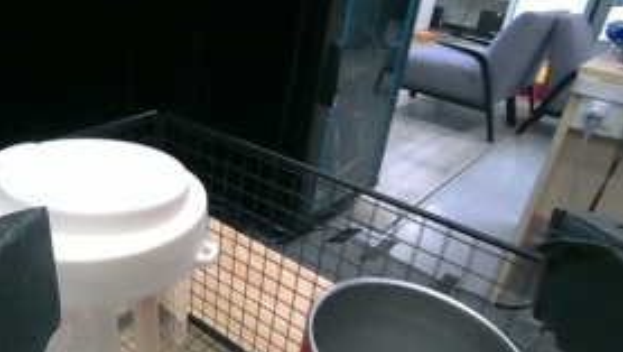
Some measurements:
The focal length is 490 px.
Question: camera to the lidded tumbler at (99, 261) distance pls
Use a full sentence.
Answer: The distance from the camera to the lidded tumbler at (99, 261) comes out to 14.3 cm.

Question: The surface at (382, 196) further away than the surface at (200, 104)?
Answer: no

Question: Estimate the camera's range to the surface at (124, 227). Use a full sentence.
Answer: The range from the camera to the surface at (124, 227) is 15.1 cm.

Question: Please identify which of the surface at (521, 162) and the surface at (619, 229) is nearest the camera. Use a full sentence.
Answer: Between the surface at (521, 162) and the surface at (619, 229), the lens is nearest to the surface at (619, 229).

